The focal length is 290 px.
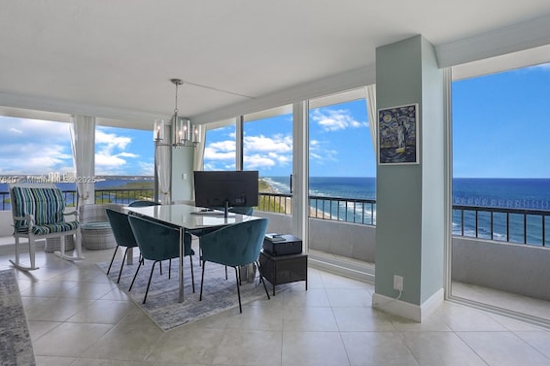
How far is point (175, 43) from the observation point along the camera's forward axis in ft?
8.47

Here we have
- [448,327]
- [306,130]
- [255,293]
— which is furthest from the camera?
[306,130]

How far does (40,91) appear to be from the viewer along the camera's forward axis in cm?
415

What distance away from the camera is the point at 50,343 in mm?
2086

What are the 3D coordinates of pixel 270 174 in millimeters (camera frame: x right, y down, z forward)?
(-67, -145, 4733)

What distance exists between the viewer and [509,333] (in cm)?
218

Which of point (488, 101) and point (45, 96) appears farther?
point (45, 96)

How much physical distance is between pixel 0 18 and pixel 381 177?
3.28 meters

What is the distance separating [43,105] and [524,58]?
20.3ft

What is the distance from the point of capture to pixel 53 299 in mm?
2821

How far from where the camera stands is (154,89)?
405 cm

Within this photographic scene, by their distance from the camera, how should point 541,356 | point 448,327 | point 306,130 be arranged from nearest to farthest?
point 541,356 < point 448,327 < point 306,130

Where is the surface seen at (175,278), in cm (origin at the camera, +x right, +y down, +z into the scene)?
(-115, 111, 340)

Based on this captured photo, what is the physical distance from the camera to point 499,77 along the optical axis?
3184 mm

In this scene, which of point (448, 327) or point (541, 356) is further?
point (448, 327)

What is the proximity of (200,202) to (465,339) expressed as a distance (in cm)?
270

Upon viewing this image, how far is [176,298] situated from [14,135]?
456cm

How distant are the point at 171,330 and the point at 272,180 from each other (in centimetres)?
287

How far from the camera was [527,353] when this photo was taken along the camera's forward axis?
1922 mm

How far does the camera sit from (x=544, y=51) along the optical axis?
2.42 meters

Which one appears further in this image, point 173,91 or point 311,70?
point 173,91

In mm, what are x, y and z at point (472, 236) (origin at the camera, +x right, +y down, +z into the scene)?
(2305, 621, 3306)

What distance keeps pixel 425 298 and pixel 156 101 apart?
4553 millimetres
